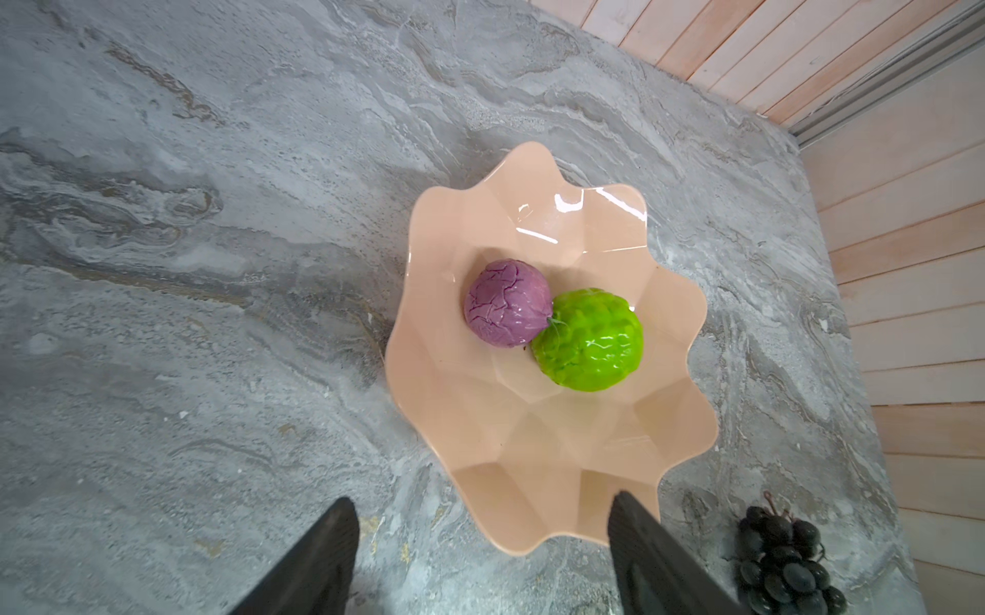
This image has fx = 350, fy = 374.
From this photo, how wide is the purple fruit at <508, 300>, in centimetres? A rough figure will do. roughly 6 cm
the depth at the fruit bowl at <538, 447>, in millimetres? roughly 247 mm
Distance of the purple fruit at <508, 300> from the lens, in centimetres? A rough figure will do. roughly 22 cm
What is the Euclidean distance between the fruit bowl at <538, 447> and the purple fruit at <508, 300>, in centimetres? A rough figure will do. roughly 10 cm
